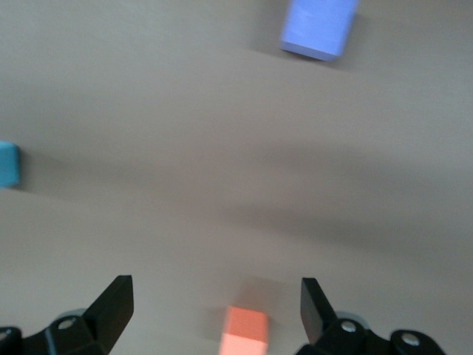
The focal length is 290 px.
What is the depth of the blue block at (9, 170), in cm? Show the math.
Actual size ≈ 6.4 cm
Edge pixels: (9, 143), (9, 186)
Size in pixels = 186 − 143 = 43 px
Depth = focal length × actual size ÷ size in pixels = 290 × 6.4 ÷ 43 = 43.2 cm
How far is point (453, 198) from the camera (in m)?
0.381
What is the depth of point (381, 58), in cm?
33.9
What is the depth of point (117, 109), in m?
0.385
